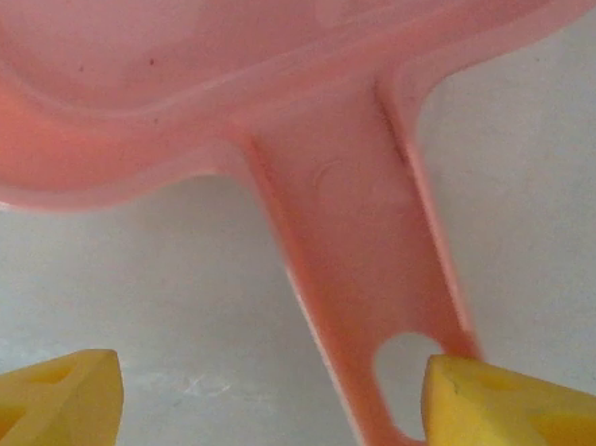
Q1. If I tell a helper to swap the pink dustpan at pixel (69,35) with the handle at pixel (339,183), in which direction would they carry the pink dustpan at pixel (69,35) across the image, left or right?
A1. right

Q2. After mirroring the image left-to-right, would the pink dustpan at pixel (69,35) sit to the right or left of the handle at pixel (339,183)?
A2. right

